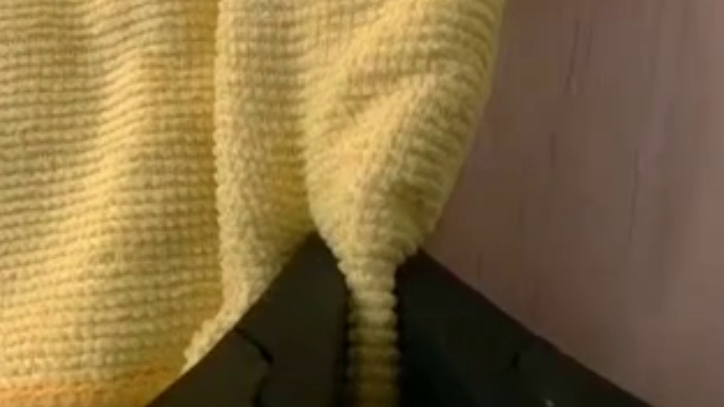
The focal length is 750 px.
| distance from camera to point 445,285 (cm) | 9.0 |
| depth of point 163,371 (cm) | 9.8 |
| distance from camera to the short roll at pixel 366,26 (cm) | 9.2 |
